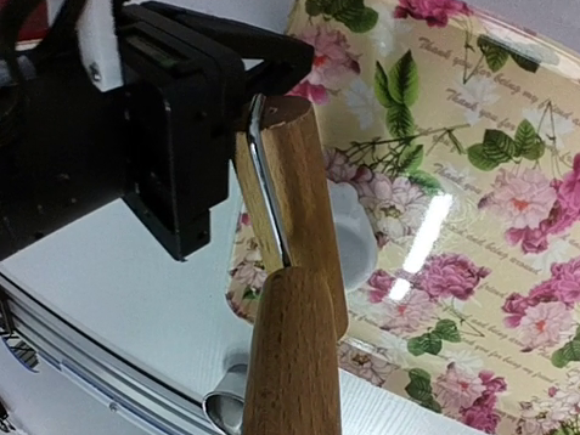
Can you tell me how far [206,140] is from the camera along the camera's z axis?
0.118 metres

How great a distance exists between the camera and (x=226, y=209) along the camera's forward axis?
25.6 cm

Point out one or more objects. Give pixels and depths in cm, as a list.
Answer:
- wooden rolling pin [296,351]: 10.1 cm

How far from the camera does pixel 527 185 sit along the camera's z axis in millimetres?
179

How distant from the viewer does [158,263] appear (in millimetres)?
300

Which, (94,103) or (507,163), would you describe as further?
(507,163)

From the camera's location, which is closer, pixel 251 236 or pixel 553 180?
pixel 553 180

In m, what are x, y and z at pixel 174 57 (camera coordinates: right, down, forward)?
(-0.033, -0.046, 0.112)

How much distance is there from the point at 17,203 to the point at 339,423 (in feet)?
0.350

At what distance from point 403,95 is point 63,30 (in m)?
0.145

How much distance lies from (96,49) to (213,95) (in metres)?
0.037

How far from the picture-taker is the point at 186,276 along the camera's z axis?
294 millimetres

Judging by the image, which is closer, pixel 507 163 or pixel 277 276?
pixel 277 276

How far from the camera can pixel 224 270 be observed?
276mm

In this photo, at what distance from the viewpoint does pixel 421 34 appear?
17.2 centimetres

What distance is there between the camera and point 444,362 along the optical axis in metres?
0.237

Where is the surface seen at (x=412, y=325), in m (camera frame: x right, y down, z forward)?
(0.073, 0.063, 0.234)

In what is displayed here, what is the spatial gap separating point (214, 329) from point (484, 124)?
23.3 centimetres
